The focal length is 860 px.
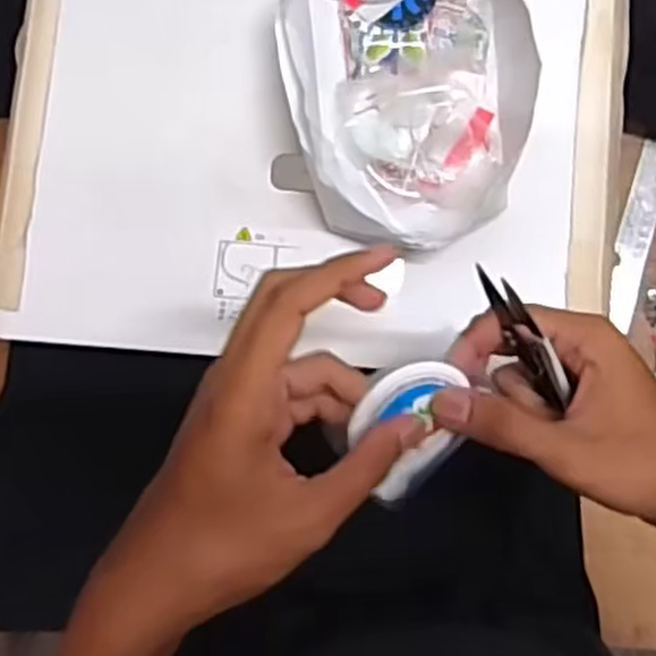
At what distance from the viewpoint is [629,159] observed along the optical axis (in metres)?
0.703

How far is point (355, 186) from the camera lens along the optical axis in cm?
50.1

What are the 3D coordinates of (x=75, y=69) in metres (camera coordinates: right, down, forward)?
(-0.164, -0.171, 0.553)

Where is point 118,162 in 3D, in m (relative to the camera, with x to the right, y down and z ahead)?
(-0.135, -0.109, 0.555)

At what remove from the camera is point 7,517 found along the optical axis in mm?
683

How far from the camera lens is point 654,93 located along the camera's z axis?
694mm

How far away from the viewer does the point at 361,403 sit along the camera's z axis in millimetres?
393

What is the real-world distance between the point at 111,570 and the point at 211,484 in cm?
5.6

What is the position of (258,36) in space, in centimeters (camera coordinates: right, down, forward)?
(-4.5, -19.2, 54.3)

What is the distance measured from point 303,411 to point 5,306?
25.9 cm

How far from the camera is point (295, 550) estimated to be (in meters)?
0.360

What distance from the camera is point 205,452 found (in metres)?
0.347

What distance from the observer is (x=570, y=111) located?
0.538 m

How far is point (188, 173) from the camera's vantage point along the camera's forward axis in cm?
55.2
